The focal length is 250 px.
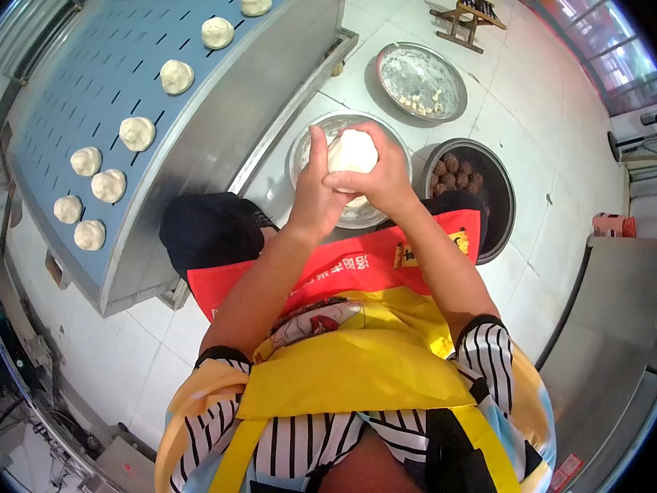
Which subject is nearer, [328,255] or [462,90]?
[328,255]

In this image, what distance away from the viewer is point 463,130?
876mm

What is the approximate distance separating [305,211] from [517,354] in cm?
31.0

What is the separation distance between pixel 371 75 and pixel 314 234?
2.816 ft

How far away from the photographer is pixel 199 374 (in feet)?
0.724

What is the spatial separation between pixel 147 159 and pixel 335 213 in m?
0.383

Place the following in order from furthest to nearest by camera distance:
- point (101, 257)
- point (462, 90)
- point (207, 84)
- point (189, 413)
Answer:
point (462, 90) → point (101, 257) → point (207, 84) → point (189, 413)

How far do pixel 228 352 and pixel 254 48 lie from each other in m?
0.513

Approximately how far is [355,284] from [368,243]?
9.3 cm

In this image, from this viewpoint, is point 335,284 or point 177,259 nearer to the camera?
point 177,259

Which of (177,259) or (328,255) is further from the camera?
(328,255)

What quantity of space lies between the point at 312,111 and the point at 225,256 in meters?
0.654

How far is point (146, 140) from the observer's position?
1.118 feet

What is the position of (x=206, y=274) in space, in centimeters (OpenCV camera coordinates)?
(-20.6, 4.9, 38.9)

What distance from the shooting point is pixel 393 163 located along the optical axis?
266mm

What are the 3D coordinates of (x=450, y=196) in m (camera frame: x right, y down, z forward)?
(0.278, -0.111, 0.513)

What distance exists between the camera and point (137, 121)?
0.305 meters

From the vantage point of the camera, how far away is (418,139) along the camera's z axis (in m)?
0.868

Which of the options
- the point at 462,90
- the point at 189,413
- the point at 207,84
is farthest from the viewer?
the point at 462,90

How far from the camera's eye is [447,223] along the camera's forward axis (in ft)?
1.475

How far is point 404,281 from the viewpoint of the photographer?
0.486m

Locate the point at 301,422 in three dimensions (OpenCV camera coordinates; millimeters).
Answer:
(-21, 155, 180)

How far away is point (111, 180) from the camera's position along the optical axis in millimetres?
316
